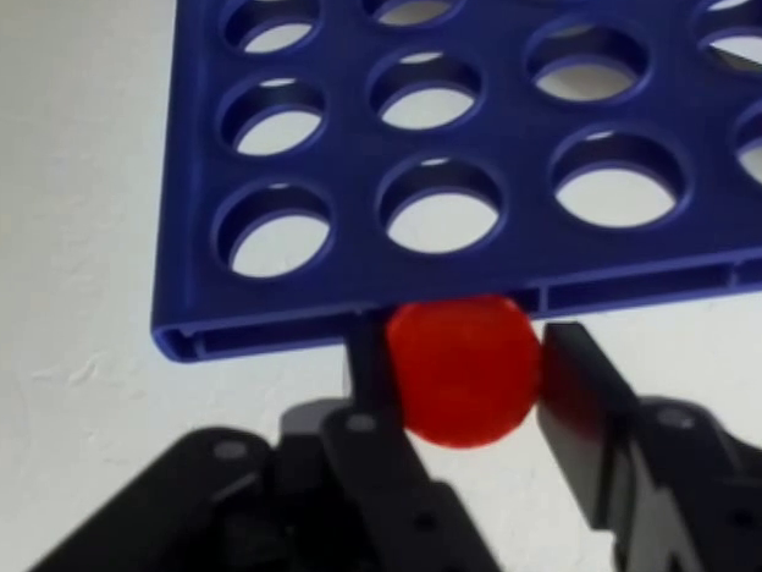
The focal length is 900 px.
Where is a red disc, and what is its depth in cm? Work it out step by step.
Location: (463, 378)
Edges: (459, 300), (474, 448)
Apparent size = √((474 − 459)² + (448 − 300)²) = 149 px
Actual size ≈ 2.7 cm
Distance = focal length × actual size / apparent size = 900 × 2.7 / 149 = 16.3 cm
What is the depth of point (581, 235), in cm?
16.8
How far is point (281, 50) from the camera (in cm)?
21.1
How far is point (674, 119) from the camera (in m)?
0.177
